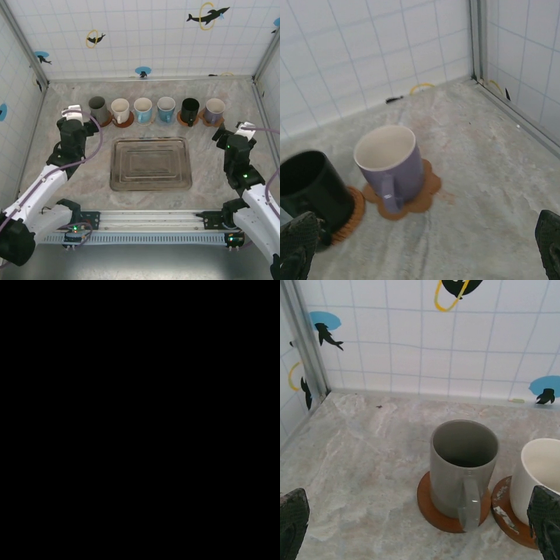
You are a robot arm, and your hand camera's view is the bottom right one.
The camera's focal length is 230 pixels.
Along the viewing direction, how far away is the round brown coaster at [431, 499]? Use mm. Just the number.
335
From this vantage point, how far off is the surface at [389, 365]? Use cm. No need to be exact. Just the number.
56
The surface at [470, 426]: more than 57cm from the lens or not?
No
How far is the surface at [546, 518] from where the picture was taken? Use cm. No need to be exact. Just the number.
8
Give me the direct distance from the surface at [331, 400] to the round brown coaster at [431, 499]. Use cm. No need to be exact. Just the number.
36
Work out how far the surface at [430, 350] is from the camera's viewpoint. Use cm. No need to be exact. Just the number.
52
